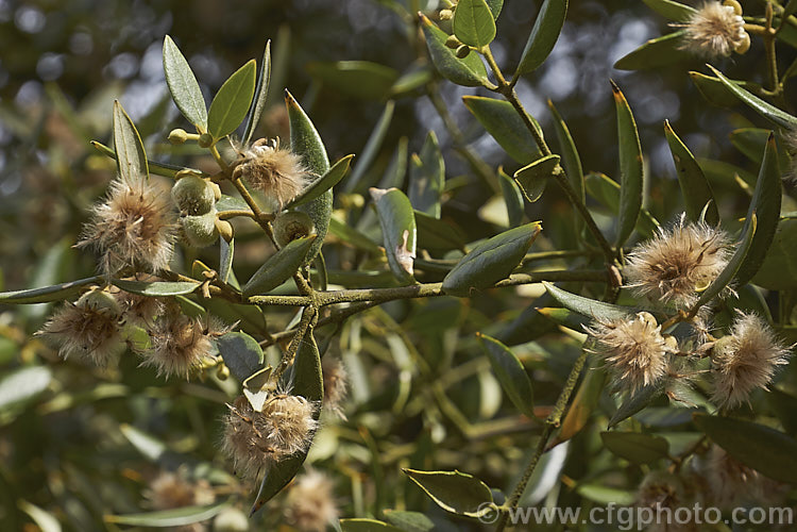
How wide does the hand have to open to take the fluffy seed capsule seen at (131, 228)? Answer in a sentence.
In reality, the fluffy seed capsule seen at (131, 228) is 24mm wide.
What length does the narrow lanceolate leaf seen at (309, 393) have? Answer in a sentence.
The true length of the narrow lanceolate leaf seen at (309, 393), not its pixel size, is 50mm.
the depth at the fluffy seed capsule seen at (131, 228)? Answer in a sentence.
The fluffy seed capsule seen at (131, 228) is at a depth of 272mm.
